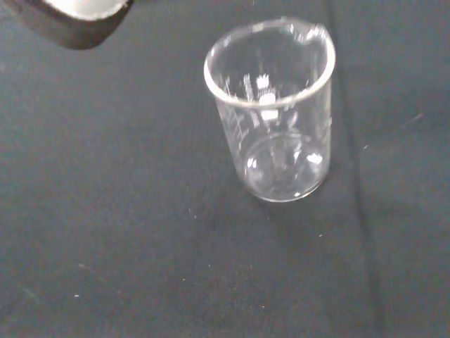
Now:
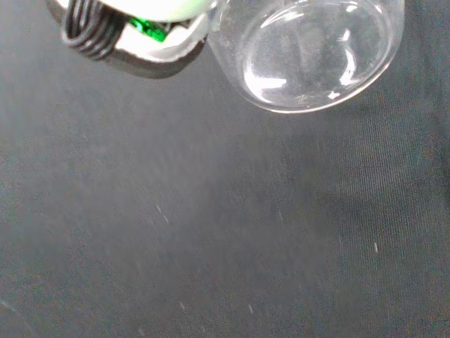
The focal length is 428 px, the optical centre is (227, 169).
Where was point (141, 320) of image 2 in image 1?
[183, 275]
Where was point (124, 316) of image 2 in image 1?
[172, 273]
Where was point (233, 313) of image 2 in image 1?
[239, 271]
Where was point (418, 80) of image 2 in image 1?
[344, 147]
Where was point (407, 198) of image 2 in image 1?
[335, 213]
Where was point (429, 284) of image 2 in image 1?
[343, 257]
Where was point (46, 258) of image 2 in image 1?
[114, 239]
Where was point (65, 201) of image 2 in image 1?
[123, 203]
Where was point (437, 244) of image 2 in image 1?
[348, 237]
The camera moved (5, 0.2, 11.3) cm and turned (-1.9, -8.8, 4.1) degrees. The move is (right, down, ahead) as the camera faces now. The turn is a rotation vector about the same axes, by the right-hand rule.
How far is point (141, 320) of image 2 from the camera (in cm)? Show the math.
Match in image 1: (183, 275)
Lens distortion: small
With the camera's turn undone = (183, 275) rotated by (1.9, 8.8, -4.1) degrees = (256, 260)
Disparity in x = 256 - 141 = 115 px
Pixels from centre = 256 - 227 = 29 px
Depth = (focal length * move right - pixels from centre * move ahead) / disparity = (428 * 5 - 29 * 11.3) / 115 = (2140 - 327.7) / 115 = 1812.3 / 115 = 15.8 cm
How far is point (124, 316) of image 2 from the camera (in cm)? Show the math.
Match in image 1: (172, 273)
Lens distortion: small
With the camera's turn undone = (172, 273) rotated by (1.9, 8.8, -4.1) degrees = (245, 259)
Disparity in x = 245 - 124 = 121 px
Pixels from centre = 245 - 227 = 18 px
Depth = (focal length * move right - pixels from centre * move ahead) / disparity = (428 * 5 - 18 * 11.3) / 121 = (2140 - 203.4) / 121 = 1936.6 / 121 = 16.0 cm
